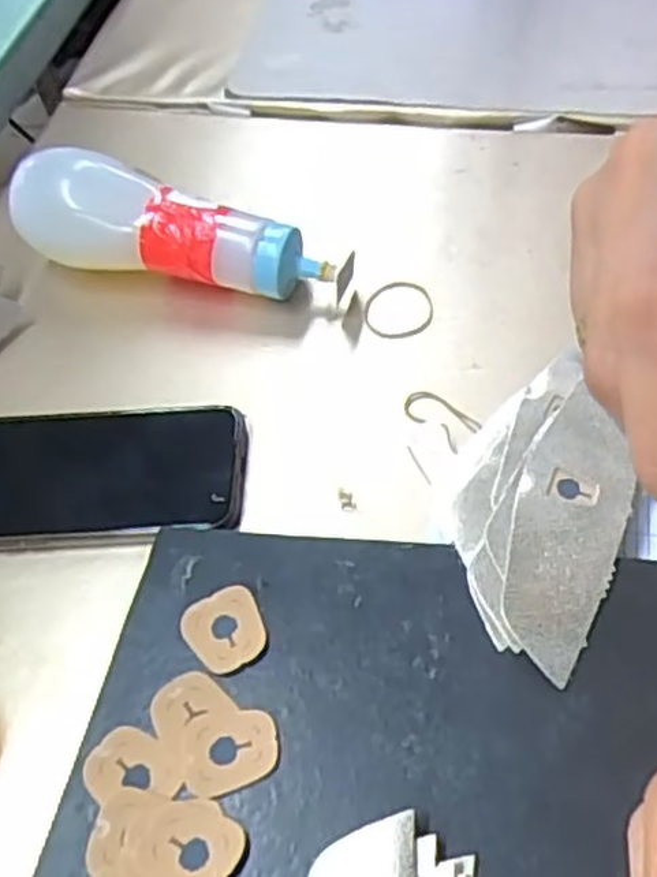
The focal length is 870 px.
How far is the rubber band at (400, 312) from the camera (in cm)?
54.1
